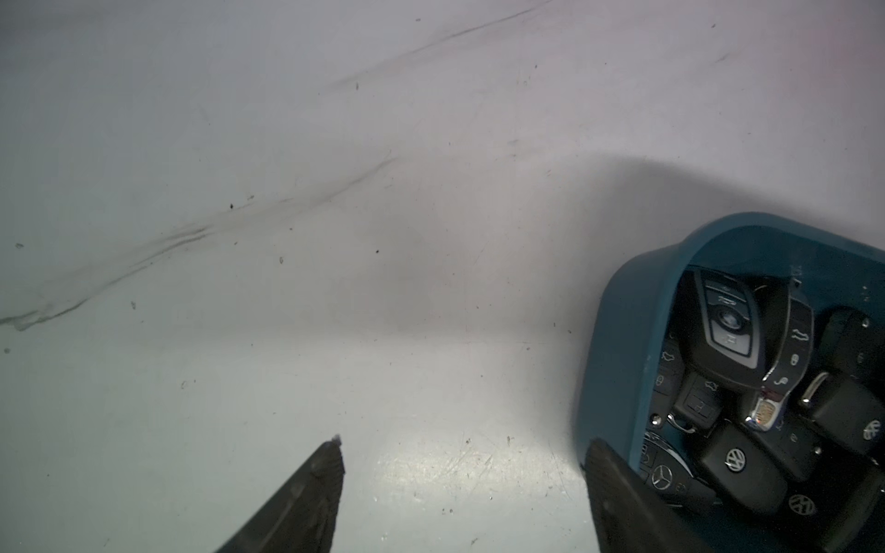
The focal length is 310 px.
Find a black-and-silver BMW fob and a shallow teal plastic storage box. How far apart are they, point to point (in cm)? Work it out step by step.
Black-and-silver BMW fob: pixel (723, 350), depth ≈ 14.9 cm
Shallow teal plastic storage box: pixel (748, 243), depth ≈ 15.0 cm
Difference across the image ≈ 5.0 cm
Depth difference = 15.0 − 14.9 = 0.1 cm
Straight-line distance = √(difference across the image² + depth difference²) = √(5.0² + 0.1²) = 5.0 cm
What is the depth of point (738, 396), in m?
0.170
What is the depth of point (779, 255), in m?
0.157
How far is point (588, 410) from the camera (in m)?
0.168
